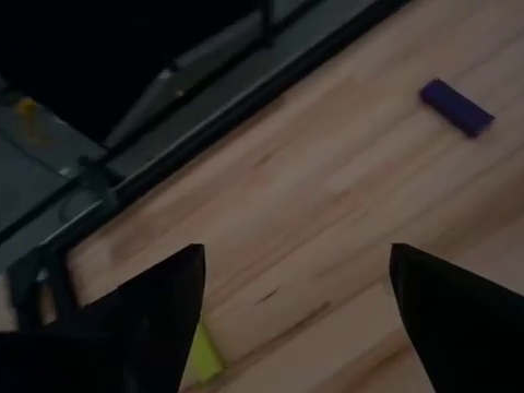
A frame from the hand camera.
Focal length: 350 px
Input: What's the purple block's width in centimetres? Tell me briefly.
Output: 2.7 cm wide.
Input: what is distance of the purple block to the camera
Measure in centimetres. Tell me briefly.
Output: That's 34.9 cm.
Input: So how long's the purple block in centimetres? Tell me briefly.
Output: 7.3 cm, roughly.
